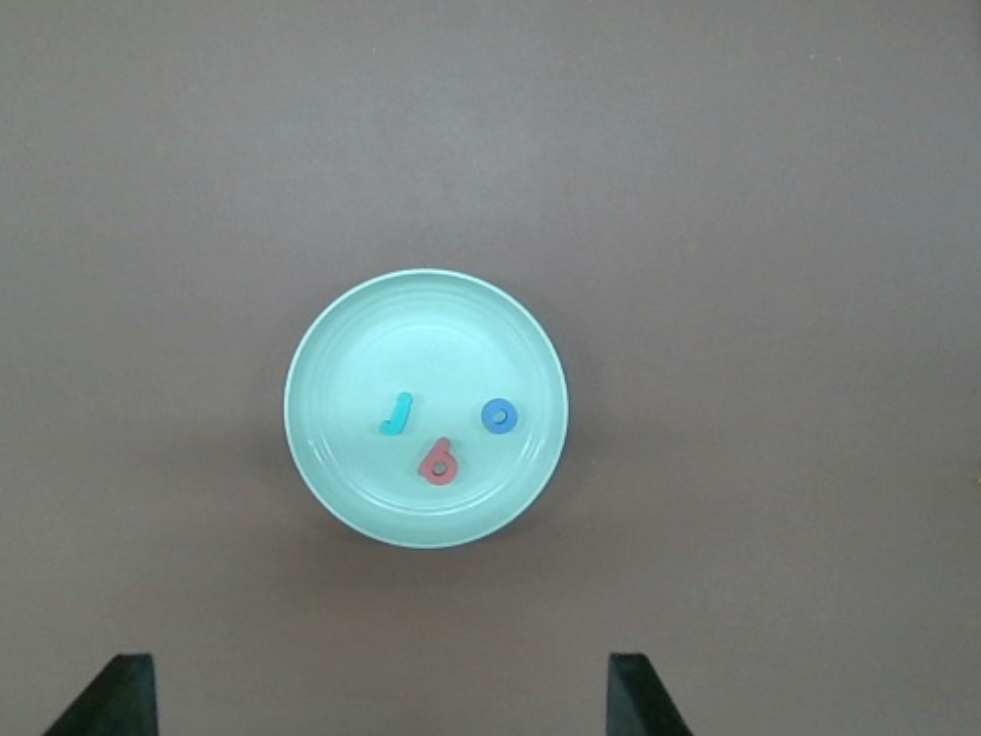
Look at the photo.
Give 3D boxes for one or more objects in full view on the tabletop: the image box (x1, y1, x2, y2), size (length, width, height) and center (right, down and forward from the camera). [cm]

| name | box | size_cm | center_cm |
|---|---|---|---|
| mint green plate | [284, 268, 568, 549] | [19.2, 19.1, 2.1] | [-4.5, 3.0, 54.4] |

